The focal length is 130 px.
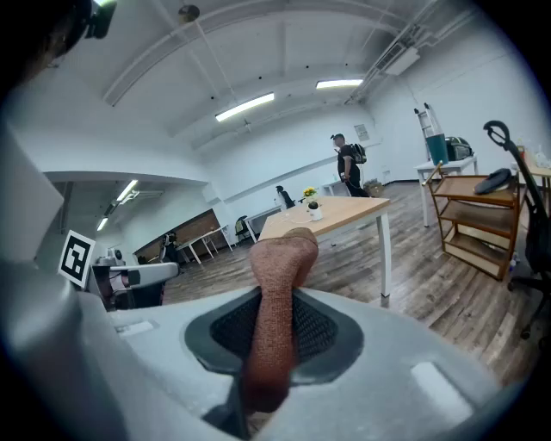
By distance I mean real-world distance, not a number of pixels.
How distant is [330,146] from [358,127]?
131.5 centimetres

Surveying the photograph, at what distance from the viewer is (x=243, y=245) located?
370.5 cm

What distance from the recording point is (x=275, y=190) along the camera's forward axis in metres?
3.811

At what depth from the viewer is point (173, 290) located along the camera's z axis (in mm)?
2328

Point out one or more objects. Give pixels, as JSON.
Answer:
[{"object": "cloth", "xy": [278, 293]}]

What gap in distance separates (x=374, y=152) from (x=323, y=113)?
210.1 cm

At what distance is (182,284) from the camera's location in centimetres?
249.0

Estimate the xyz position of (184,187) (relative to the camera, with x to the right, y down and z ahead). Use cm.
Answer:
(-304.4, -114.7, 366.8)

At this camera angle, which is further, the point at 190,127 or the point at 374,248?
the point at 190,127

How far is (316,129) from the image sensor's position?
11.021 ft

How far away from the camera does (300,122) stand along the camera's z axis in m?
3.322

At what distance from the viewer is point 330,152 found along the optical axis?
3505mm

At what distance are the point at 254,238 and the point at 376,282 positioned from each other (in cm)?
258.5

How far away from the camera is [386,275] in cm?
70.3

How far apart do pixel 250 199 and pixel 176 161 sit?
220.9cm

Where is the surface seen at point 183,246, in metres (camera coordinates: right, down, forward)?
(-2.877, 0.751, 3.462)

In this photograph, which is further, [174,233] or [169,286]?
[174,233]

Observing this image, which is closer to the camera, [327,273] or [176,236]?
[327,273]
